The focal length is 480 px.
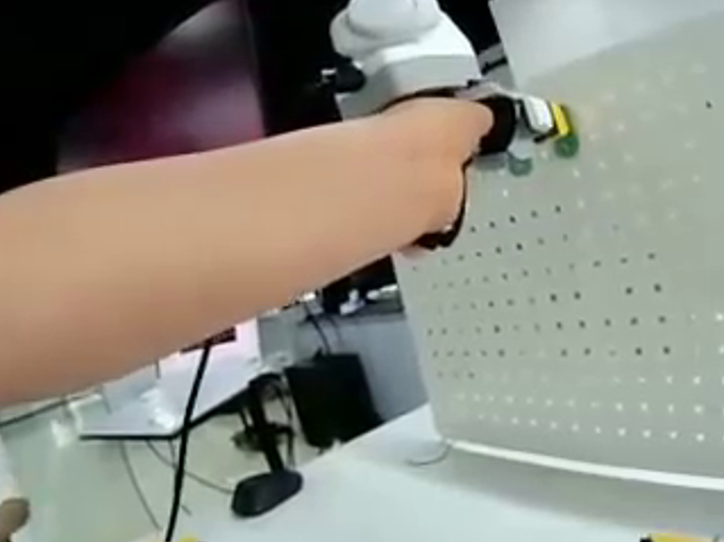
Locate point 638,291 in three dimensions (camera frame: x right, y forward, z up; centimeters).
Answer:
(21.8, 33.5, -1.2)

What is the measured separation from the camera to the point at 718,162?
0.859ft

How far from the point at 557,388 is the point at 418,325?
0.20 m

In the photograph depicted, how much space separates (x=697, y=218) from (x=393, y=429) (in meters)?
0.53

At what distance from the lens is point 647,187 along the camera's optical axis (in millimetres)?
312

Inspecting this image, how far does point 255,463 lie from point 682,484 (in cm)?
286.8

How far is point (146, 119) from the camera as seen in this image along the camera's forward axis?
80.2 centimetres

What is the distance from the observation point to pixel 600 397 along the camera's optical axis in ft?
1.25

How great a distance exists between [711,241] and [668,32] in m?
0.16

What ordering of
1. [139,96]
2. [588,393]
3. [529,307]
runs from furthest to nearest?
[139,96], [529,307], [588,393]

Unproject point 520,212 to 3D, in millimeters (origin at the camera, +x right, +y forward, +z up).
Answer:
(143, 418, 56)

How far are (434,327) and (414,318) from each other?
36mm

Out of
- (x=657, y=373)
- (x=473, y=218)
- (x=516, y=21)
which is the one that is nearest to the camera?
(x=657, y=373)

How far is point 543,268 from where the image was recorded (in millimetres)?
410

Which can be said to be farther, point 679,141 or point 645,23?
point 645,23

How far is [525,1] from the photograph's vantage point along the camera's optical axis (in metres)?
2.60

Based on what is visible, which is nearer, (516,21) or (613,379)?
(613,379)

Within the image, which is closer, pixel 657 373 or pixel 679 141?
pixel 679 141

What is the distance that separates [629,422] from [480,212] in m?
0.24

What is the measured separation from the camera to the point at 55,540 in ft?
7.20

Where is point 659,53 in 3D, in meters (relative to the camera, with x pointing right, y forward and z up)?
(0.209, 0.277, 0.169)

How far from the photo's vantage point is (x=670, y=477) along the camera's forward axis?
327 mm

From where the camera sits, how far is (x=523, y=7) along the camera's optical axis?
262.5 centimetres
